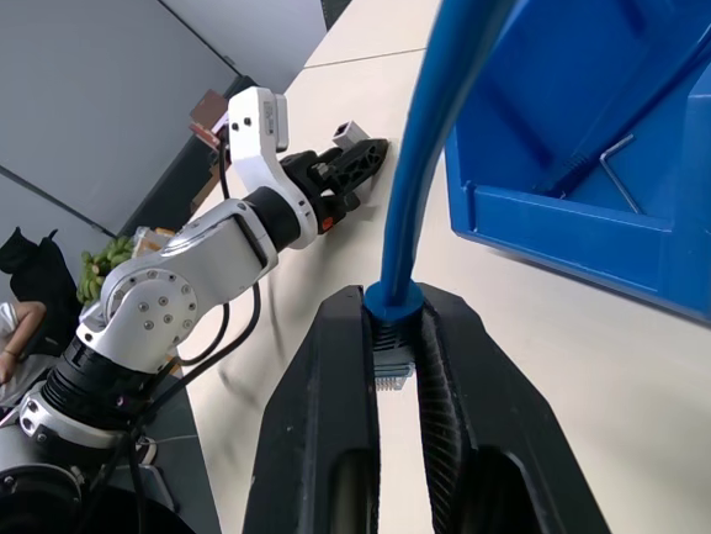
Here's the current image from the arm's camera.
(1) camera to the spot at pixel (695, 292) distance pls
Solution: Roughly 150 millimeters.
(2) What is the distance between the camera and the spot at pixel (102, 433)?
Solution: Roughly 286 millimeters.
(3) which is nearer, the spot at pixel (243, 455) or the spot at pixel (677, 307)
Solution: The spot at pixel (677, 307).
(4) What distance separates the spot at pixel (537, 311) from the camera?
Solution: Roughly 227 millimeters.
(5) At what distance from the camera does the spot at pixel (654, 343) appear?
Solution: Roughly 188 millimeters.
